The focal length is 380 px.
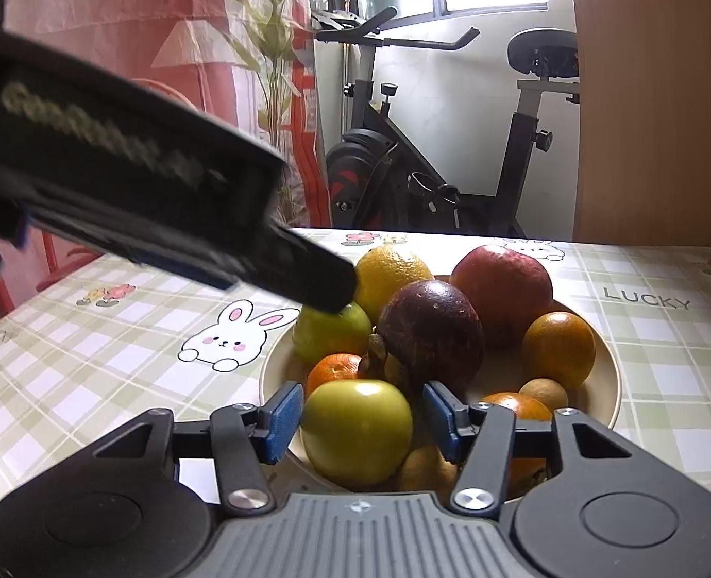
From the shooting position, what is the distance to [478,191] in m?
1.283

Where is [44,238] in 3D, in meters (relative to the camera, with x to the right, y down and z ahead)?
(-0.589, -0.097, 0.548)

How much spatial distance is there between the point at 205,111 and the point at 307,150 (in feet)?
1.507

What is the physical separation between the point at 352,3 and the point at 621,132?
1.500 meters

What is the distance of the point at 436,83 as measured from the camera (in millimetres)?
1230

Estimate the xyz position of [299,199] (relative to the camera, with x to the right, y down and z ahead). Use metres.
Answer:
(-0.175, -0.282, 1.178)

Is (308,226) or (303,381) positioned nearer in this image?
(303,381)

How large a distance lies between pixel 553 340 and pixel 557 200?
115.1 cm

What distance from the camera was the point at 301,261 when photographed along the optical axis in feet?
0.344

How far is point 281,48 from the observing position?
0.932 m

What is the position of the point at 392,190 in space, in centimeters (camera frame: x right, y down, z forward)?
(11.6, -31.1, 118.5)

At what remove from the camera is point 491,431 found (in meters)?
0.081

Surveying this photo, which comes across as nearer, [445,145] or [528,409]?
[528,409]

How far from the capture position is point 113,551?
0.037 metres

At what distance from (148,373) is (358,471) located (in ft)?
0.641

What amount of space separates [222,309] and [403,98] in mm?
1309

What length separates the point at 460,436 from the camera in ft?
0.295

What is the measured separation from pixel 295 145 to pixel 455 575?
120.6 centimetres

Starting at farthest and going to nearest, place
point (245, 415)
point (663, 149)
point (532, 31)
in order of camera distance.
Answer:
point (532, 31), point (663, 149), point (245, 415)

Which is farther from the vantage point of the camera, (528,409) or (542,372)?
(542,372)

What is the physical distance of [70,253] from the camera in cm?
60.0

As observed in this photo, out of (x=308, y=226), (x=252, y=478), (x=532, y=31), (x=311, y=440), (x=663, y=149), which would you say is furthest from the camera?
(x=308, y=226)

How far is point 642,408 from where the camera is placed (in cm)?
16.5
